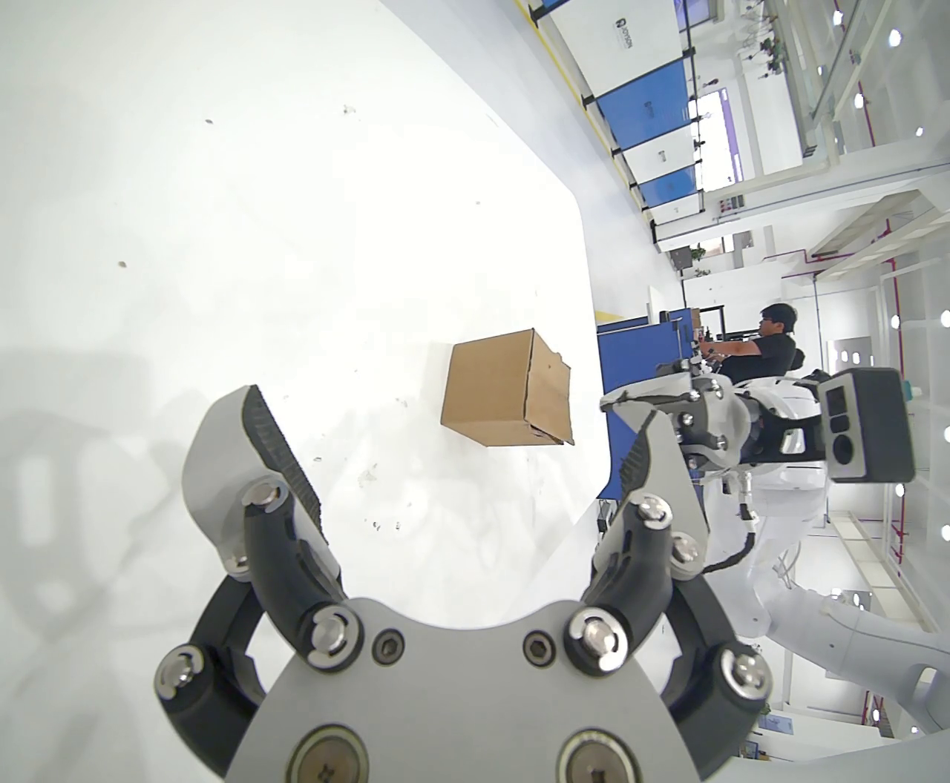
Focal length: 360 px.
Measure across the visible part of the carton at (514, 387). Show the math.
True span: about 11.3 cm
Edge pixels: (445, 391), (569, 385)
Apparent span = sqrt((569 - 445)^2 + (391 - 385)^2) = 124 px
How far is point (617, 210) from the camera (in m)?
4.29
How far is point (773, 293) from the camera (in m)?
5.14
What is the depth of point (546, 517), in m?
0.47
